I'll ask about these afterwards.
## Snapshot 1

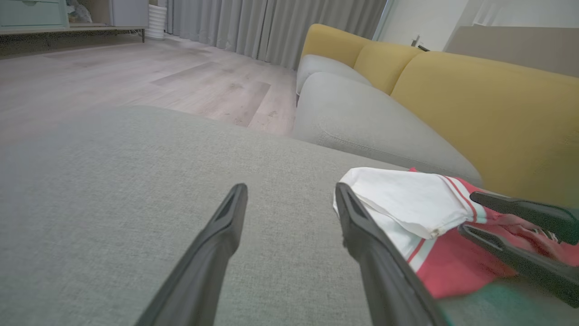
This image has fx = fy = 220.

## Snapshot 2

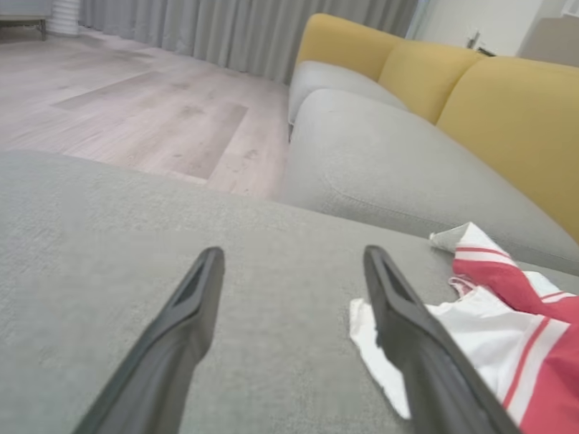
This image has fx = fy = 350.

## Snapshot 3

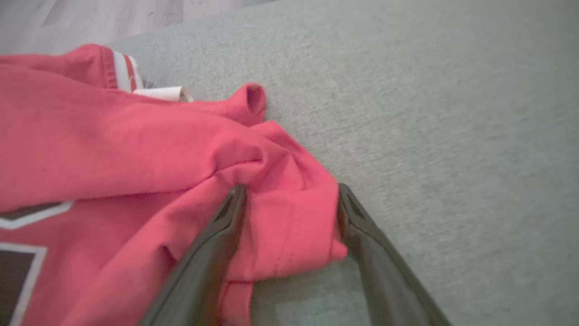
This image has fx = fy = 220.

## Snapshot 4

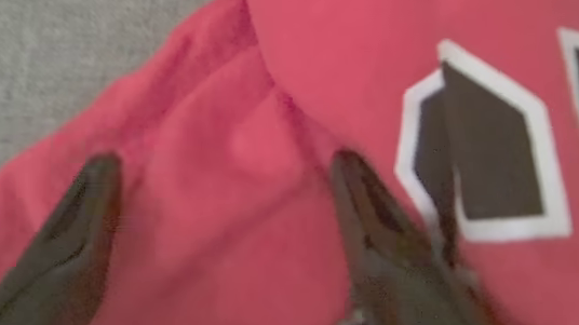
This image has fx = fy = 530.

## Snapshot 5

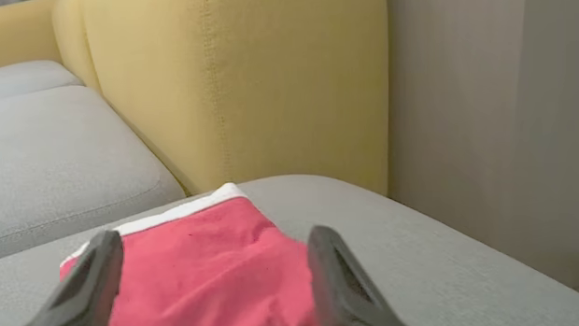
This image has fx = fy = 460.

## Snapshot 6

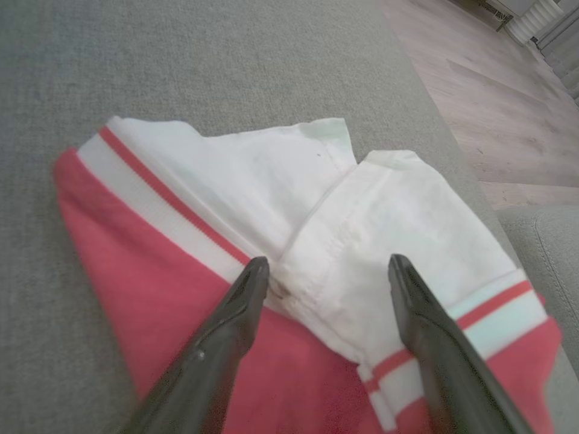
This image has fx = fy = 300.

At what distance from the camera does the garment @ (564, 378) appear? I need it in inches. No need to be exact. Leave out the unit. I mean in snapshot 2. 8
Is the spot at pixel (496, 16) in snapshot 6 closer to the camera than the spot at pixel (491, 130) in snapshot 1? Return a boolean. false
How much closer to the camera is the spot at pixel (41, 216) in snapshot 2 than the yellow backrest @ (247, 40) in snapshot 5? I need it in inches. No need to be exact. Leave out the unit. 14
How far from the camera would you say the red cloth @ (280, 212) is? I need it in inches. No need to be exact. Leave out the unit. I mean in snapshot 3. 4
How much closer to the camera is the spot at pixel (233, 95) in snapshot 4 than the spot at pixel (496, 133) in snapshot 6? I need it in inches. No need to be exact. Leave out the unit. 46
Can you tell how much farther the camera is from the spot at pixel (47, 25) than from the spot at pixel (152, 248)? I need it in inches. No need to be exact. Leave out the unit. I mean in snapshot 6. 2
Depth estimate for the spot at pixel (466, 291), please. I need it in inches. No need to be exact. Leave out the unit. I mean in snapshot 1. 8
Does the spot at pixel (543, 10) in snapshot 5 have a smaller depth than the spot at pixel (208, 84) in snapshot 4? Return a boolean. false
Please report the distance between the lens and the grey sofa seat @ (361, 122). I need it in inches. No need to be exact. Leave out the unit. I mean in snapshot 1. 26
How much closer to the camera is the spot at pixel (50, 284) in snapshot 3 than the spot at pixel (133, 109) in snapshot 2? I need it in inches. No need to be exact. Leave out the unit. 61
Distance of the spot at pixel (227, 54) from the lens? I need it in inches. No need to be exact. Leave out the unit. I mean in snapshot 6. 7
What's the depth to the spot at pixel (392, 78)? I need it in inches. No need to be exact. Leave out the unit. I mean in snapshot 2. 90
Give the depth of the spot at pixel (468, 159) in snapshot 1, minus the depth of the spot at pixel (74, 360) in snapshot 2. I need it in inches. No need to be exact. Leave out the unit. 24
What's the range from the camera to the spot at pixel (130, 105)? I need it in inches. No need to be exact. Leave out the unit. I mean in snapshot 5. 41
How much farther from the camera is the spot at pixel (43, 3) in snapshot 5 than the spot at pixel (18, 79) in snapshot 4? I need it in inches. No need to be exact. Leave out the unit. 91
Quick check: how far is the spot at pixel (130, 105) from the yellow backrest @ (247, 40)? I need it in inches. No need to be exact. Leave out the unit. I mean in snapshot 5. 21
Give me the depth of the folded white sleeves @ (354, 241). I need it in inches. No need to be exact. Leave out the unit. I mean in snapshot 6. 5
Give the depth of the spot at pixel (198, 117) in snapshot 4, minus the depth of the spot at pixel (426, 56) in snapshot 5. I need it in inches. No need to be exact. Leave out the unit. -24
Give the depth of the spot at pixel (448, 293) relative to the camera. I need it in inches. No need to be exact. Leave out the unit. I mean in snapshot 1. 7
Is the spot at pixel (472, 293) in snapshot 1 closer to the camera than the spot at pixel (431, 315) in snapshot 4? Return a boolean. false
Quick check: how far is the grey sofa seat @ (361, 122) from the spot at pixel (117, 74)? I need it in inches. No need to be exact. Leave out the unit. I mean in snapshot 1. 62
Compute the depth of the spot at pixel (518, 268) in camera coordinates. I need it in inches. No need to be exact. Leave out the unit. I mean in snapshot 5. 14
